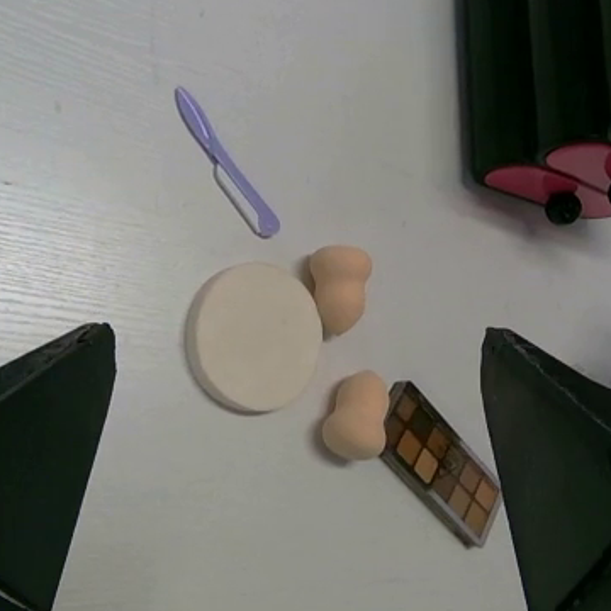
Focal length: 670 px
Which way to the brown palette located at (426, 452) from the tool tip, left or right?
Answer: Confirmed: right.
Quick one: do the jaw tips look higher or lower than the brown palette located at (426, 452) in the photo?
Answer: The jaw tips are higher in the photo.
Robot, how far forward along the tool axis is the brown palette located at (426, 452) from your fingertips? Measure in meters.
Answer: 0.114 meters or so.
